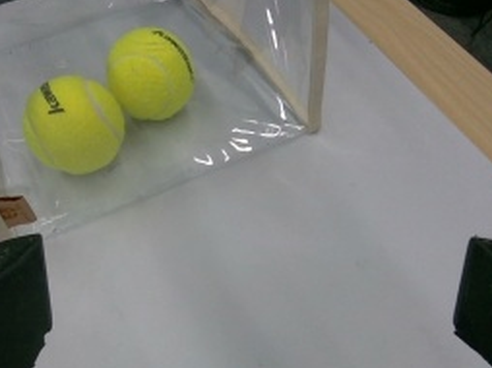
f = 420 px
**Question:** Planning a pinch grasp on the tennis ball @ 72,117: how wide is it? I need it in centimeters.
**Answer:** Roughly 6.5 cm

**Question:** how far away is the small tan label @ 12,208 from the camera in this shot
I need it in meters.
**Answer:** Roughly 0.247 m

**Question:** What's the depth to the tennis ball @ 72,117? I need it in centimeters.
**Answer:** Roughly 26.3 cm

